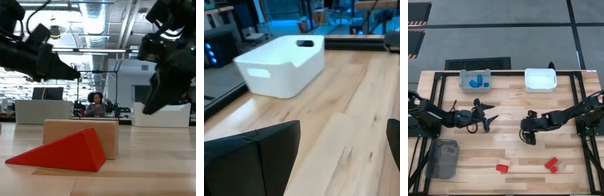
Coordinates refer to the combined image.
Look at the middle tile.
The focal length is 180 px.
The approach depth from the fingertips to the white plastic bin @ (x=282, y=64) is about 24 cm.
The left/right displacement of the white plastic bin @ (x=282, y=64) relative to the tool tip is 9 cm to the left.
